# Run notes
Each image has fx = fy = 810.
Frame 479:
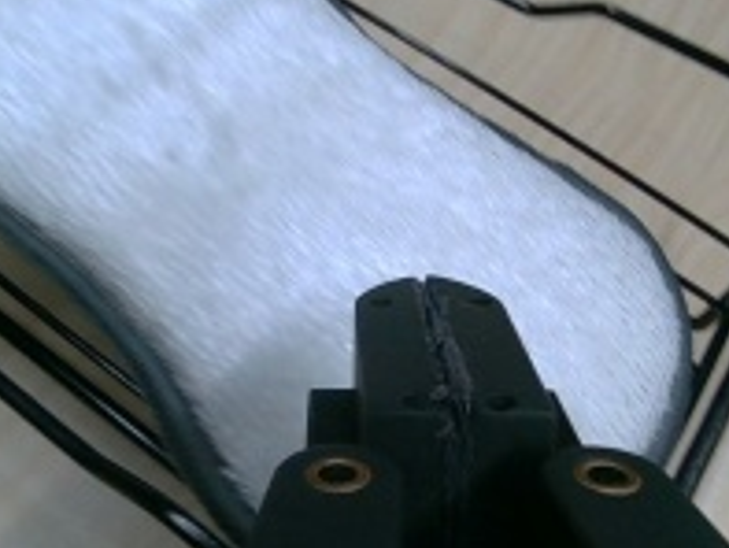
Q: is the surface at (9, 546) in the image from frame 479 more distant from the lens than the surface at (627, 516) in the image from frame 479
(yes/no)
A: Yes
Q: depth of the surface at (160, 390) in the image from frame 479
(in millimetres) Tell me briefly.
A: The camera is 137 mm from the surface at (160, 390) in the image from frame 479.
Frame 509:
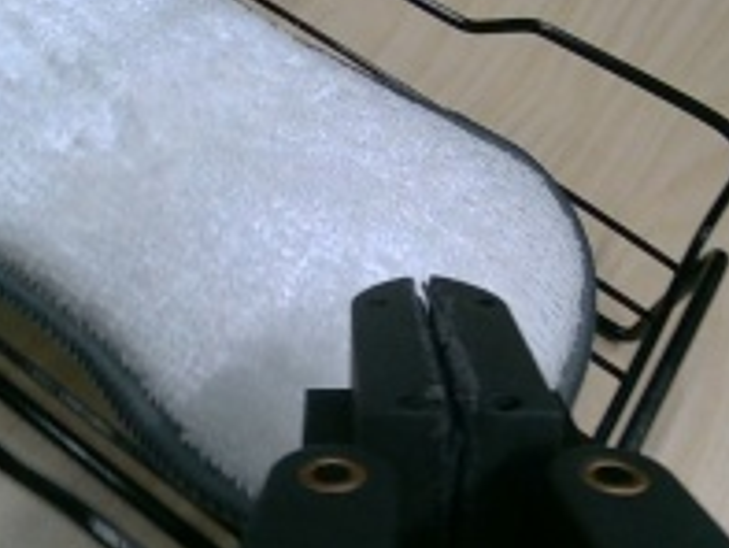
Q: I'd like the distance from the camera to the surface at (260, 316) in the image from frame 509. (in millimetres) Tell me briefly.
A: 146 mm, roughly.
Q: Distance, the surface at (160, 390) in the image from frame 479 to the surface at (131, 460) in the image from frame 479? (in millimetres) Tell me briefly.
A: I'd say 34 mm.
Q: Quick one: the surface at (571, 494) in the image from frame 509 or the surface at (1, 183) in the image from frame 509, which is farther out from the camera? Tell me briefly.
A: Looks like the surface at (1, 183) in the image from frame 509.
